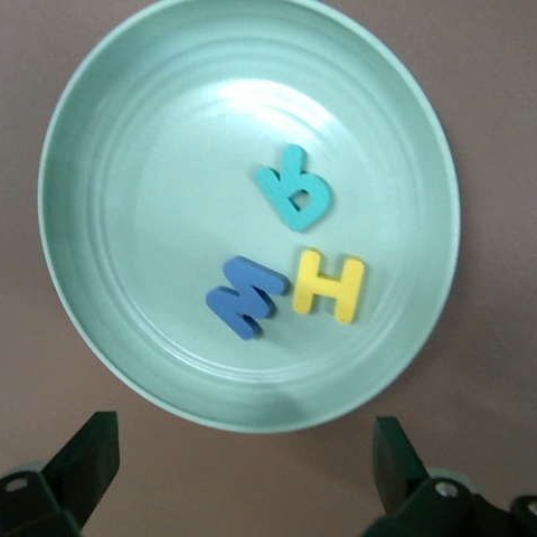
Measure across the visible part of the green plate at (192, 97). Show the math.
Actual size ≈ 19.6 cm
Edge pixels: (39, 215), (459, 215)
Size in pixels = 459 − 39 = 420 px
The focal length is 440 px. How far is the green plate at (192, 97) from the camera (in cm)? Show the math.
Distance from the camera = focal length × actual size ÷ size in pixels = 440 × 19.6 ÷ 420 = 20.5 cm
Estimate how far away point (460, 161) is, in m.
0.188
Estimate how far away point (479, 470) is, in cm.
21.8
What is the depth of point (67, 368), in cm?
27.1
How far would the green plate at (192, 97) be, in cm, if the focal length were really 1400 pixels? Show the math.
Distance from the camera = focal length × actual size ÷ size in pixels = 1400 × 19.6 ÷ 420 = 65.3 cm
